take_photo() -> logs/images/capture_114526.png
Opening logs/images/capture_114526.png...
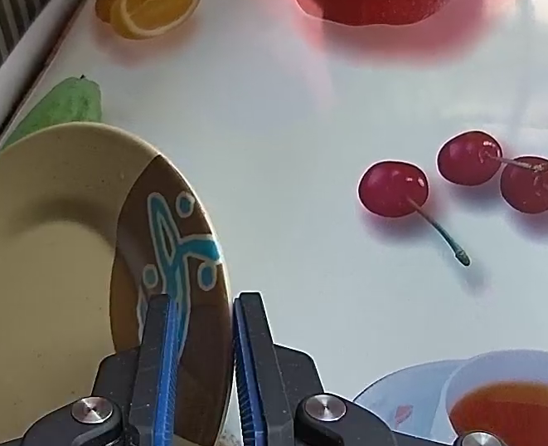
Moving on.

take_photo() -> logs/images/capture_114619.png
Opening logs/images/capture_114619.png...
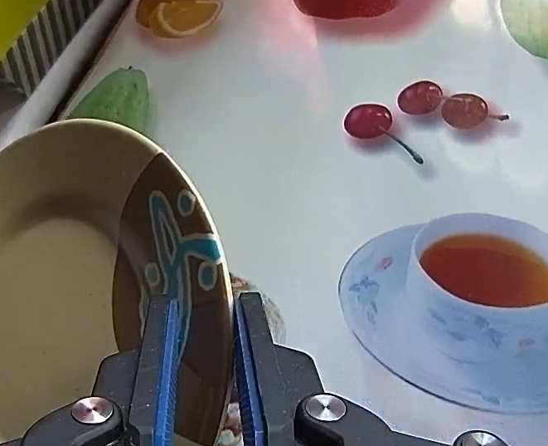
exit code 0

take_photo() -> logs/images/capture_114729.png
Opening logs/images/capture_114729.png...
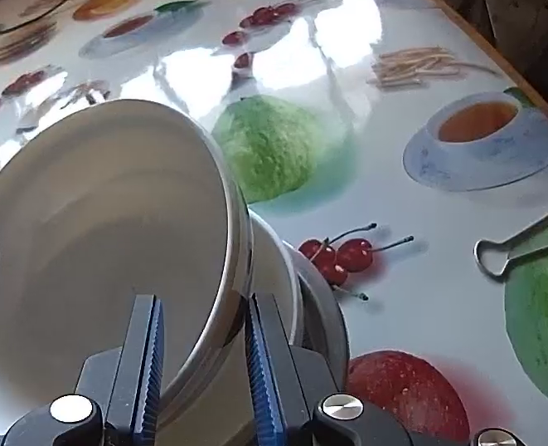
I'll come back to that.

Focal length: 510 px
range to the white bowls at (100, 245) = 16 centimetres
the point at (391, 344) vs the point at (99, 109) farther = The point at (391, 344)
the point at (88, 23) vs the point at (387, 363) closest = The point at (387, 363)
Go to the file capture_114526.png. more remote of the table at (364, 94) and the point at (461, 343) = The table at (364, 94)
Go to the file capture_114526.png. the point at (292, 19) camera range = 19 centimetres
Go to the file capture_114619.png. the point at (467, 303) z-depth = 17 centimetres
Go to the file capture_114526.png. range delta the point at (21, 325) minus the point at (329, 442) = 8 centimetres
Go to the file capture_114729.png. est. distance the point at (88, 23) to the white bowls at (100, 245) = 41 centimetres
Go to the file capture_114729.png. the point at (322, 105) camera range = 31 centimetres
